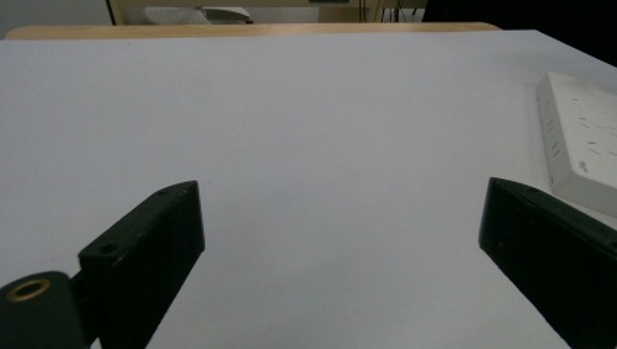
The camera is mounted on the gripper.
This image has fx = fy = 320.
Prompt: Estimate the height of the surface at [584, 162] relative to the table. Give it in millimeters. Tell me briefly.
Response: Measured up from the table, the surface at [584, 162] is at 24 mm.

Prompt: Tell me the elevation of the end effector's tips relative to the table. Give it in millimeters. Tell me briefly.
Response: The tool tip's height over the table is 72 mm.

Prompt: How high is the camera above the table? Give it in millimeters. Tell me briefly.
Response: The lens's height over the table is 154 mm.

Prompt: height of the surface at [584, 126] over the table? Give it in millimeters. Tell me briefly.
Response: The surface at [584, 126] is 24 mm above the table.

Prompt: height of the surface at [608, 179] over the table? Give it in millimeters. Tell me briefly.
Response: Measured up from the table, the surface at [608, 179] is at 24 mm.

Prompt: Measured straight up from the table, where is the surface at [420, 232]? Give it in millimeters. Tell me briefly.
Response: The surface at [420, 232] is 0 mm above the table.

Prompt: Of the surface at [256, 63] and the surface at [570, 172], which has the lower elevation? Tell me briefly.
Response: The one that's lower is the surface at [256, 63].

